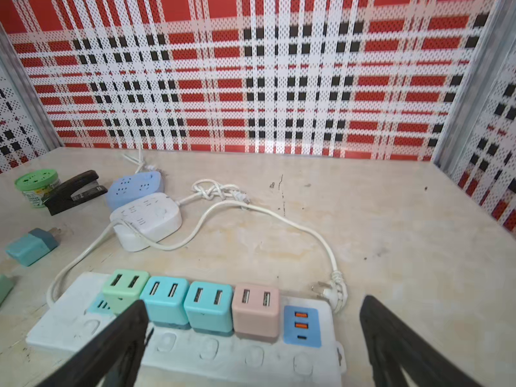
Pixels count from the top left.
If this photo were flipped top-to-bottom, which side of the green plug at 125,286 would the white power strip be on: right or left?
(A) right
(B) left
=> (A)
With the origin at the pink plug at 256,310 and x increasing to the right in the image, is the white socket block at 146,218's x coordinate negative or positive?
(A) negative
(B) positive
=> (A)
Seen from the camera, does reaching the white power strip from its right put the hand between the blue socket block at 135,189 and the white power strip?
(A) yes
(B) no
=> (B)
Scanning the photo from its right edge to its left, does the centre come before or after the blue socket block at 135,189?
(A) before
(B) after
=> (A)
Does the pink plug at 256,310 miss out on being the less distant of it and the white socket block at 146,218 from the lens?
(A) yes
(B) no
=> (B)
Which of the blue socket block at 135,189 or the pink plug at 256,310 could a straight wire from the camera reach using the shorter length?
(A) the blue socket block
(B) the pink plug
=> (B)
